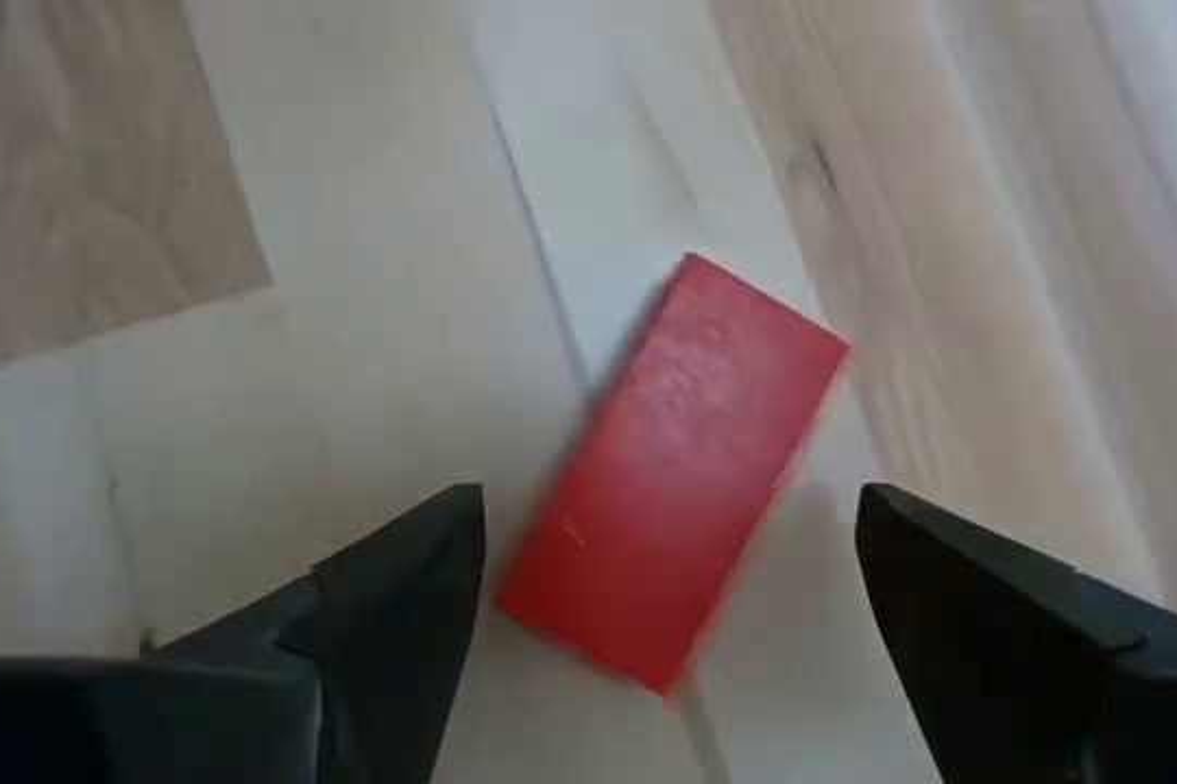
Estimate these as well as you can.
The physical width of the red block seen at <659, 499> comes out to twenty-nine millimetres.
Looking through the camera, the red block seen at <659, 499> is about one hundred three millimetres away.
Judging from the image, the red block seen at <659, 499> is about fifty-eight millimetres long.
